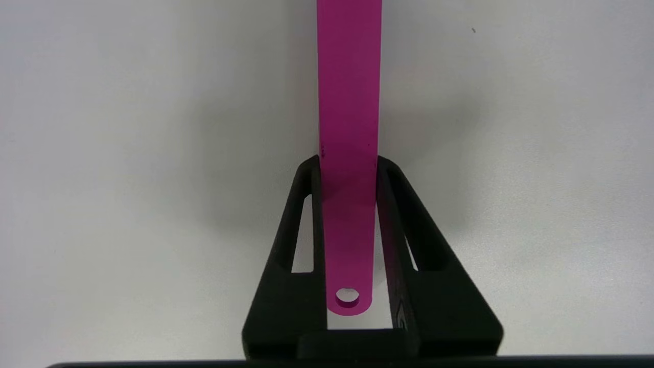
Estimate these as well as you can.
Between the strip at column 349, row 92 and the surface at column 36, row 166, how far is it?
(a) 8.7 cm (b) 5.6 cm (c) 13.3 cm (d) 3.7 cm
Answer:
(c)
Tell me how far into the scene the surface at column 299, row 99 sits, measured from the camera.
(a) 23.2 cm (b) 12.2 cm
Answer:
(b)
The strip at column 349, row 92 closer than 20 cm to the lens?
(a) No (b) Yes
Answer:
(b)
